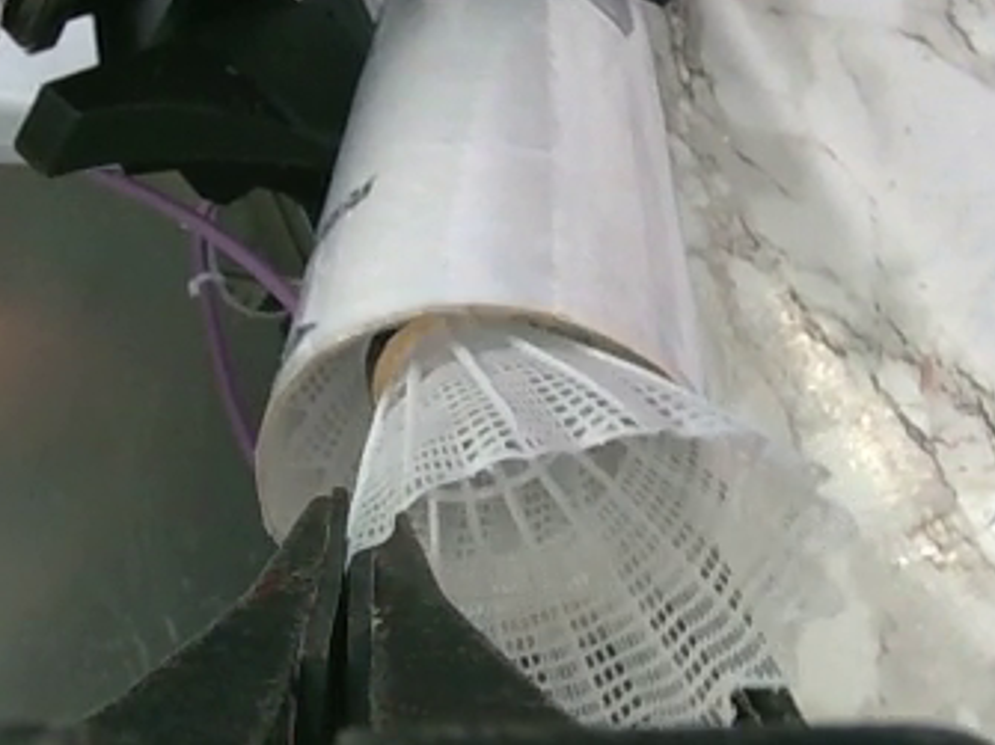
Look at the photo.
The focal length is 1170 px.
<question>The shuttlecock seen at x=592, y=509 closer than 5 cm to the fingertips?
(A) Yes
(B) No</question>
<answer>(A) Yes</answer>
